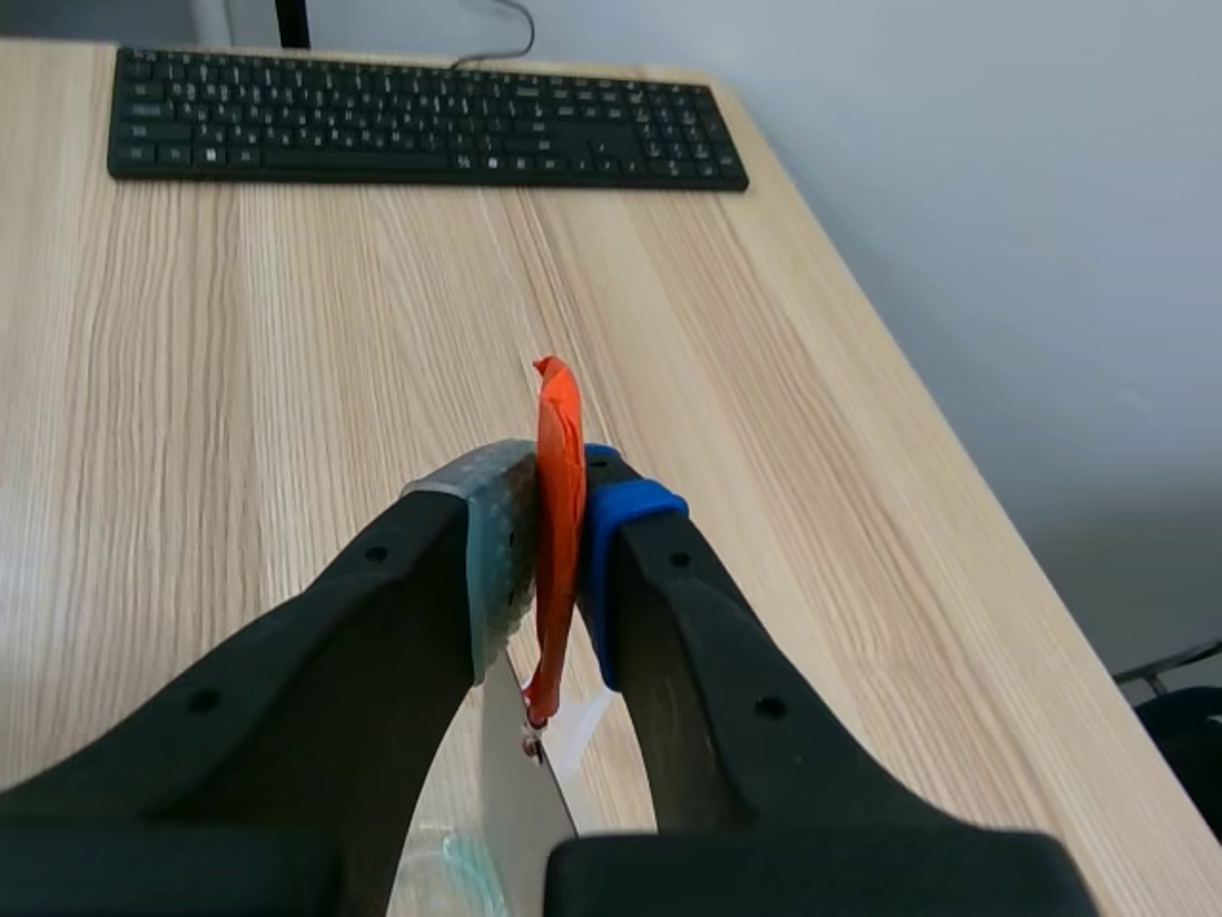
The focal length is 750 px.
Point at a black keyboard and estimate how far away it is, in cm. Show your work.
Location: (421, 121)
Edges: (108, 112), (732, 141)
Size in the image = sqrt((732 - 108)^2 + (141 - 112)^2) = 625 px
True size: about 41.2 cm
Depth = focal length * true size / size in the image = 750 * 41.2 / 625 = 49.4 cm
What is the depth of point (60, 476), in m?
0.327
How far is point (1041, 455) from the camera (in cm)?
76.9
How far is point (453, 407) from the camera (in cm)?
39.3
